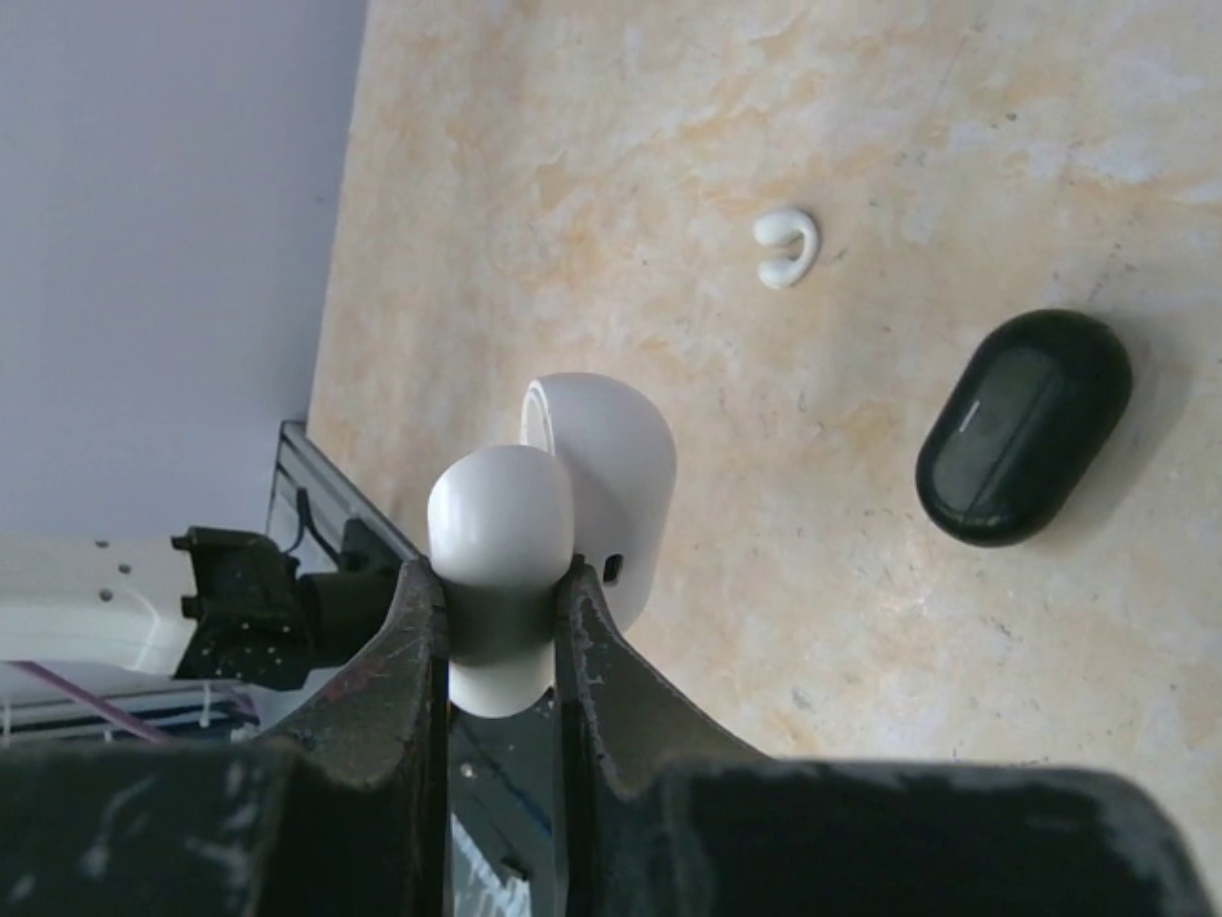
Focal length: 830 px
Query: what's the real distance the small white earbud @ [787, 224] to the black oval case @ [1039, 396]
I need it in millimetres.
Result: About 118 mm.
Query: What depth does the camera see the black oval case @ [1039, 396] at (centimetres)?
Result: Estimated at 20.8 cm.
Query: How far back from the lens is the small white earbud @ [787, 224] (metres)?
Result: That's 0.296 m.
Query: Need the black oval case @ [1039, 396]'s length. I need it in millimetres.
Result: 65 mm, roughly.
